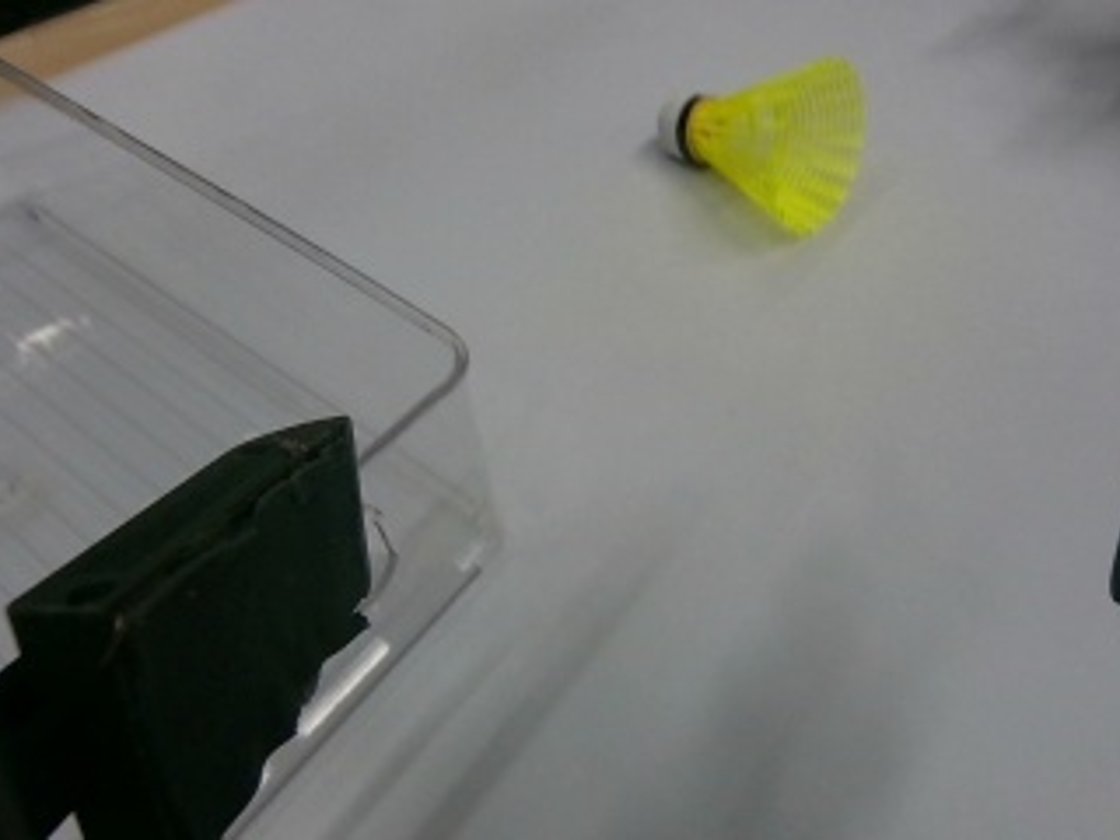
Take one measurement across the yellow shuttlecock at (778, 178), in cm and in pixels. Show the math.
Real span ≈ 5.6 cm
Edge pixels: (753, 86), (793, 231)
Span in pixels = √((793 − 753)² + (231 − 86)²) = 150 px
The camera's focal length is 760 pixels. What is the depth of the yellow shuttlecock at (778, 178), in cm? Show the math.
Distance = focal length × real span ÷ span in pixels = 760 × 5.6 ÷ 150 = 28.4 cm
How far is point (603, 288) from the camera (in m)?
0.276
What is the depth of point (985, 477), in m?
0.237
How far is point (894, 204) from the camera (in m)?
0.315
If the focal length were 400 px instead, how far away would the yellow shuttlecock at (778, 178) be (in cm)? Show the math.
Distance = focal length × real span ÷ span in pixels = 400 × 5.6 ÷ 150 = 14.9 cm
